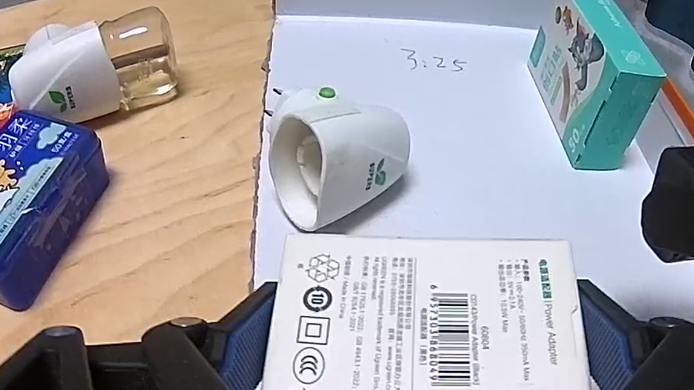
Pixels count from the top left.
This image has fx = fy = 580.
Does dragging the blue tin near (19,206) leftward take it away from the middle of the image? yes
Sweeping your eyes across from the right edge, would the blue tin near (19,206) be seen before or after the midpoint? after
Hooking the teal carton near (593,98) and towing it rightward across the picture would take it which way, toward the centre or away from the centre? away from the centre
